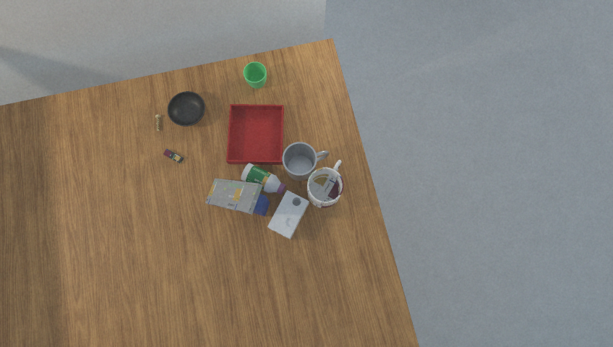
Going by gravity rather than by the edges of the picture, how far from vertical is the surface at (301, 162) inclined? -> 90°.
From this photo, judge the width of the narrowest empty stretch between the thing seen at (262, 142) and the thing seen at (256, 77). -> 6 cm.
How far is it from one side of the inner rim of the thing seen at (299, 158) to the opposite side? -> 8 cm.
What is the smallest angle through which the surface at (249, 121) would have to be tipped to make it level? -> 0°.
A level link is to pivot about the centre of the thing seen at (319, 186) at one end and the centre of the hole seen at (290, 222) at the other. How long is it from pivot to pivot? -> 13 cm.
